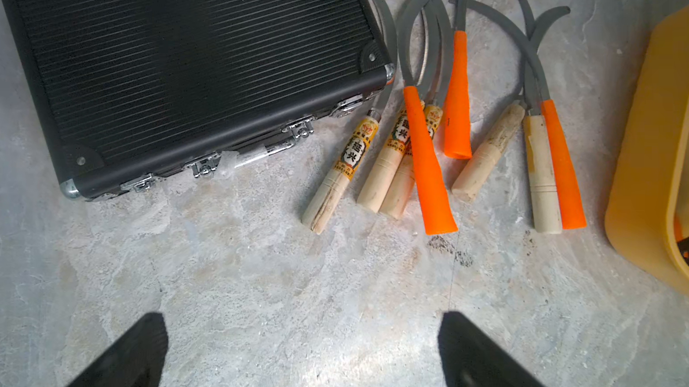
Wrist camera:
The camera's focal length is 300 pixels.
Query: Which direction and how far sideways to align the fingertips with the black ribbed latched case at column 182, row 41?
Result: 0.101 metres to the left
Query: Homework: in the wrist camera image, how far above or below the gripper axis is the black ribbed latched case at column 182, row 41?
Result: 0.055 metres up
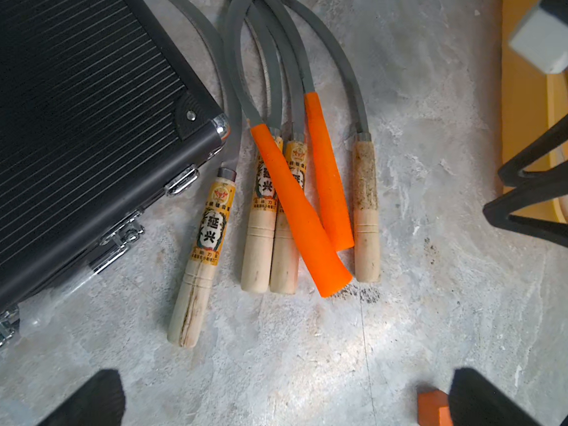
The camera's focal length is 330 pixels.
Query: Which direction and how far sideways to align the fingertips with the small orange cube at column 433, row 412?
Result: 0.142 metres to the right
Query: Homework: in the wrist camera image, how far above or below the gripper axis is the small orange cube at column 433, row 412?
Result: 0.233 metres down
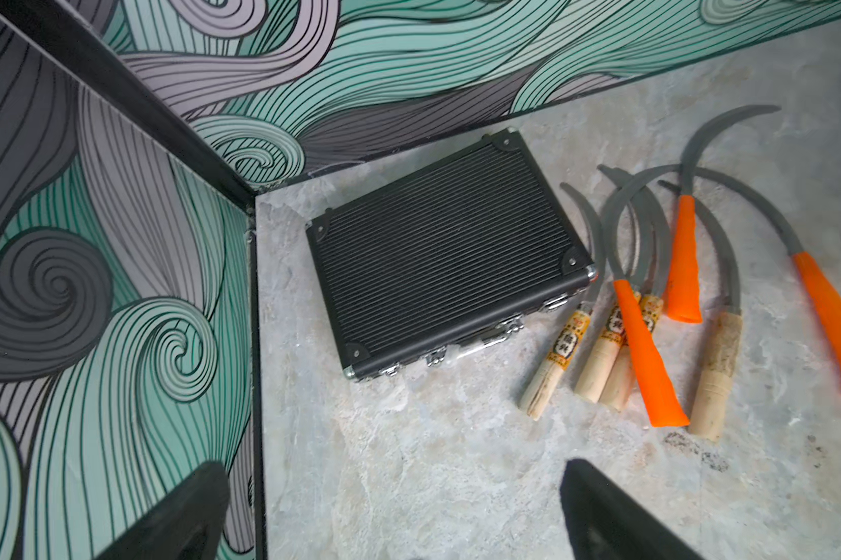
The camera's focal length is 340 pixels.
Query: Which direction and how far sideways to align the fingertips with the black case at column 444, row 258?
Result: 0.061 metres to the right
